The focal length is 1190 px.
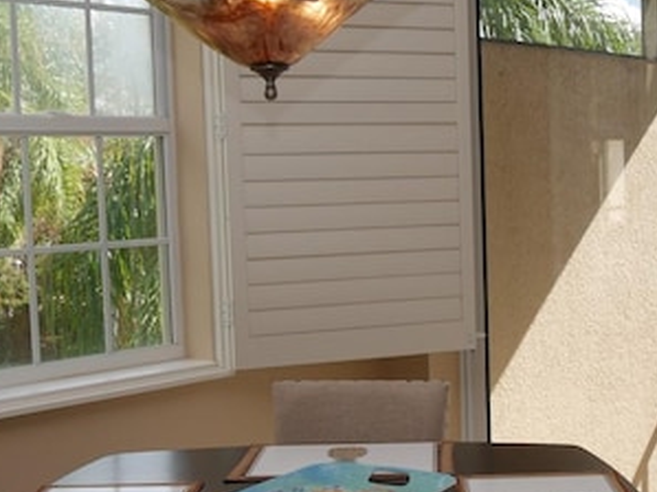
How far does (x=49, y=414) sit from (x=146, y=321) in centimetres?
46

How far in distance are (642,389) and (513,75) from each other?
1.07m

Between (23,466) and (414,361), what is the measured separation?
1.41 meters

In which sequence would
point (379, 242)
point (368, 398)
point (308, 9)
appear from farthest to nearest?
1. point (379, 242)
2. point (368, 398)
3. point (308, 9)

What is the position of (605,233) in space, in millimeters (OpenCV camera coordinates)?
(828, -36, 3534)

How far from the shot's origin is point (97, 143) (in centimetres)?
334

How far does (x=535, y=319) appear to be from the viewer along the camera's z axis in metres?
3.79

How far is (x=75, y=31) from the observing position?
10.8 feet

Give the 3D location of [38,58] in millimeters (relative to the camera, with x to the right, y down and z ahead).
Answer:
(-764, -495, 3217)

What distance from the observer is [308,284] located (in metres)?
3.49

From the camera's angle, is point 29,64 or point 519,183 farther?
point 519,183

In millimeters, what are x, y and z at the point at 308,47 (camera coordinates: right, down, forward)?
(-33, -340, 2066)

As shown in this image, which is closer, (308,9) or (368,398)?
(308,9)

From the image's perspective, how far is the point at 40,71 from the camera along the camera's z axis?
127 inches

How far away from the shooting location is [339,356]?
139 inches

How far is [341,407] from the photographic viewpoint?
9.82ft

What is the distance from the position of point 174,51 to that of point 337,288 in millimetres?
832

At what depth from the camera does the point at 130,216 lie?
11.2 feet

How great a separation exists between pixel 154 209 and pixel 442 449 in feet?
4.24

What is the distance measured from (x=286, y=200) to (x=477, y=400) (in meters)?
1.02

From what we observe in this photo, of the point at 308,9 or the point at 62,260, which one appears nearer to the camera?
the point at 308,9

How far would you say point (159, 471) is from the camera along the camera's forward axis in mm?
2537

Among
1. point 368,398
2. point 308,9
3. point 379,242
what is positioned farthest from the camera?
point 379,242
